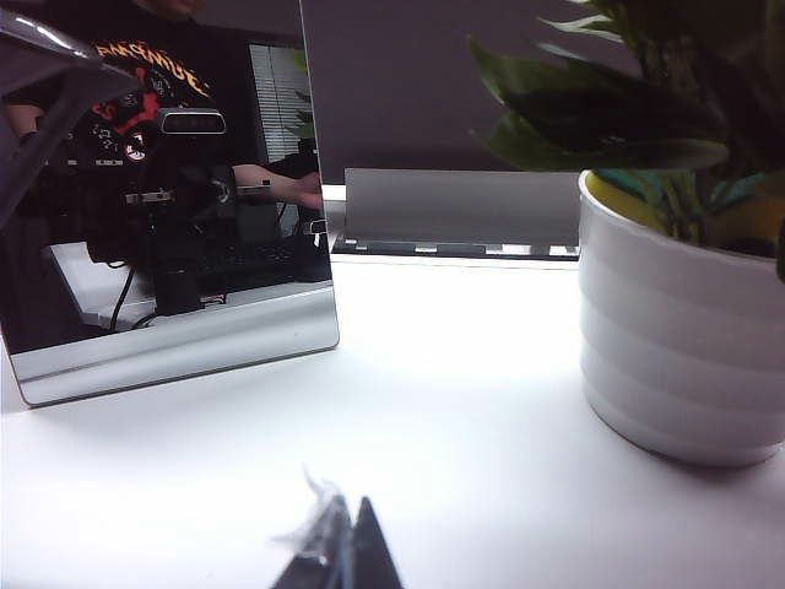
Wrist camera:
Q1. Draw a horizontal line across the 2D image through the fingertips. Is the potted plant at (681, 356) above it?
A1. Yes.

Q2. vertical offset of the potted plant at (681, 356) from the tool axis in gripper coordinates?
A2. Down by 7.4cm.

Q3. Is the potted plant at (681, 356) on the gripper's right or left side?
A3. Right.

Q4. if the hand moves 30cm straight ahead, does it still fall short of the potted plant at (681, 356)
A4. No.

